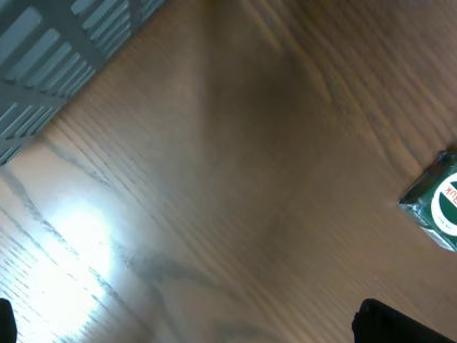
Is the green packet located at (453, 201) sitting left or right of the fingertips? Right
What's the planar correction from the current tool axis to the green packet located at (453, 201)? Right by 9.2 in, down by 2.5 in
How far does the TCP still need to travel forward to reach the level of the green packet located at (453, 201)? Roughly 7.8 in
